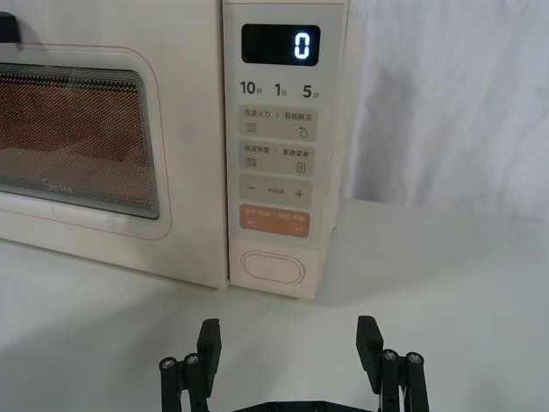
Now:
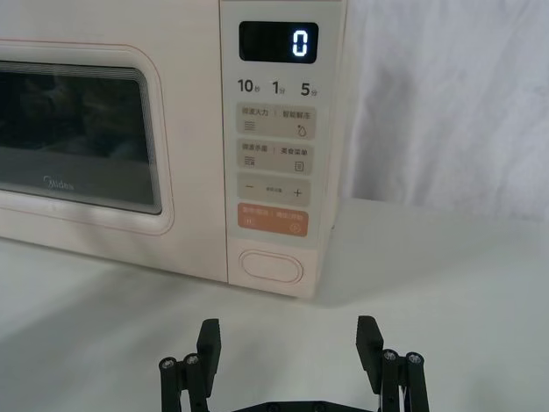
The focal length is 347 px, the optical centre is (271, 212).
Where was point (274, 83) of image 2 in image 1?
[277, 85]
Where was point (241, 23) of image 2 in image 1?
[243, 25]
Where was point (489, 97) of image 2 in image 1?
[490, 98]
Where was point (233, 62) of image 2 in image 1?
[235, 65]
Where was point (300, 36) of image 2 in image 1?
[302, 38]
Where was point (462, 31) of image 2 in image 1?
[463, 33]
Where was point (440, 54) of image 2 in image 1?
[441, 56]
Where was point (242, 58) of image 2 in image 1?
[244, 60]
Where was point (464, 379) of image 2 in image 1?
[465, 380]
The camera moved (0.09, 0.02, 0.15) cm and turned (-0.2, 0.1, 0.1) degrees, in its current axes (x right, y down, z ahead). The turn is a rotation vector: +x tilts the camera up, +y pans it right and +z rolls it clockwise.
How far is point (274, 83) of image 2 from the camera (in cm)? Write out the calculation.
Match in image 1: (277, 85)
Lens distortion: small
With the camera's turn undone = (277, 85) rotated by (0.2, -0.1, -0.1) degrees = (276, 84)
Shift in x = 276 - 274 = 2 px, too small to triangulate
Depth ≈ 23.6 cm
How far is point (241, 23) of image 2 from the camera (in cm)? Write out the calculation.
Match in image 1: (243, 25)
Lens distortion: small
With the camera's turn undone = (243, 25) rotated by (0.2, -0.1, -0.1) degrees = (242, 23)
Shift in x = 242 - 241 = 1 px, too small to triangulate
Depth ≈ 22.5 cm
